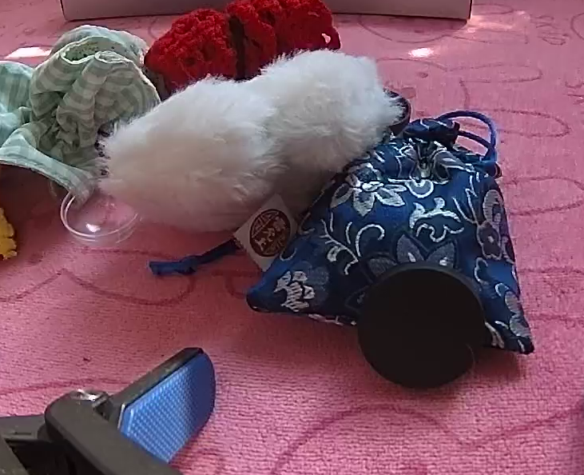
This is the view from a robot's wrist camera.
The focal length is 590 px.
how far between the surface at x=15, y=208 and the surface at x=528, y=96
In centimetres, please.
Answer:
24.0 centimeters
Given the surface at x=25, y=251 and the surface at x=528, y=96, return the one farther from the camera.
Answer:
the surface at x=528, y=96
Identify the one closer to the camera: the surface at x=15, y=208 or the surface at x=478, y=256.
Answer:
the surface at x=478, y=256
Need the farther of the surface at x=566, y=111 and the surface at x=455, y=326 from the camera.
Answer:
the surface at x=566, y=111
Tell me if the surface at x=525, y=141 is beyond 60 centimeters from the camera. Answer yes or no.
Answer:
no
